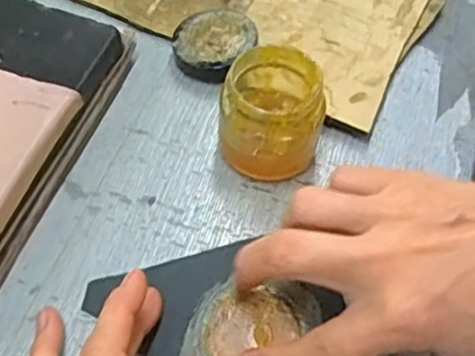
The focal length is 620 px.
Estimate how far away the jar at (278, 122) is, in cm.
36.6
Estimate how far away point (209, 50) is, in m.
0.42
